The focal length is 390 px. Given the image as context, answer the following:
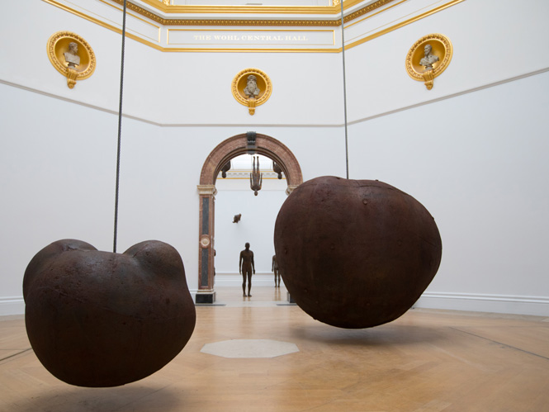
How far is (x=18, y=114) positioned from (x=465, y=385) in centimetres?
849

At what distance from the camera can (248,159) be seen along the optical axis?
17271 mm

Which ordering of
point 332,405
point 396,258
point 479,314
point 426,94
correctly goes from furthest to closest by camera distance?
point 426,94, point 479,314, point 396,258, point 332,405

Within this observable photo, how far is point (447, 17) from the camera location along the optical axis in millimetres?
8627

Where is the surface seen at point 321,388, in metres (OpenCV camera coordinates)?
(0.34, 1.31, 2.83)

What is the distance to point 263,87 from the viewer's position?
10.2m

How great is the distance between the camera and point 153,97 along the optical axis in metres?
9.81

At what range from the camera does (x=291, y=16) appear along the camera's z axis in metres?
10.3

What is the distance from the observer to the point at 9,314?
280 inches

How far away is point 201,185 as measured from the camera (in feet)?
31.6

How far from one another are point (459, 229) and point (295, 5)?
24.7ft

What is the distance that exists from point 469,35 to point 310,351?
7.56 meters

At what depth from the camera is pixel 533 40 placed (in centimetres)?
751

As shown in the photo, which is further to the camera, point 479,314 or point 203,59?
point 203,59

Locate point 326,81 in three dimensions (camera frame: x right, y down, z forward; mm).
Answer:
(1333, -3202, 10137)

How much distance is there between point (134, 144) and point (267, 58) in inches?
159

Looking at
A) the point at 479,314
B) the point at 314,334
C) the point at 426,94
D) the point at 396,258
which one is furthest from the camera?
the point at 426,94

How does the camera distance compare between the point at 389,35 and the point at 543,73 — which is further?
the point at 389,35

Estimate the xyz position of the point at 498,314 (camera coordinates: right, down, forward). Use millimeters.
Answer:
(4082, 1974, 7238)

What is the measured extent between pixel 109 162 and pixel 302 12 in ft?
20.3

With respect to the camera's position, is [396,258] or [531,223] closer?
[396,258]

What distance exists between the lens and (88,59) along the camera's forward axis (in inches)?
344

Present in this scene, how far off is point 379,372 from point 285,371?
0.78m
